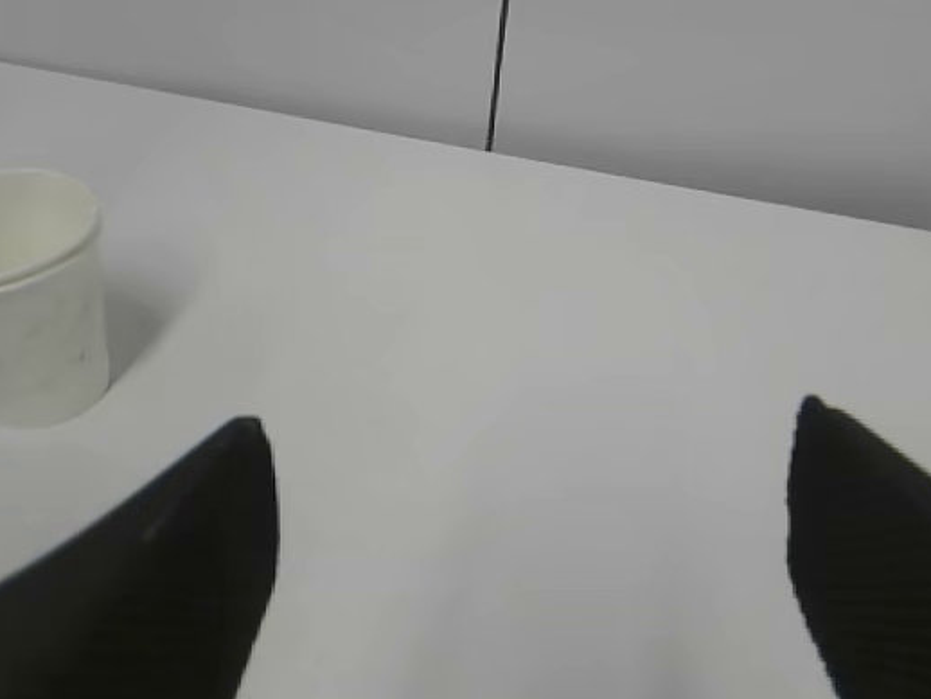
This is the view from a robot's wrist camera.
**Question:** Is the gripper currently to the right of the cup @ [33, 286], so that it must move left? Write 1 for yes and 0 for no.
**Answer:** 1

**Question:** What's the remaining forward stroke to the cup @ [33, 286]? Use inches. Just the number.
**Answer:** 8.2

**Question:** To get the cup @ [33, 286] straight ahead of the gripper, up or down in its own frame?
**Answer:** down

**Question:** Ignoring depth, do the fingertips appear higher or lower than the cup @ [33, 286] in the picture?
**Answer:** lower

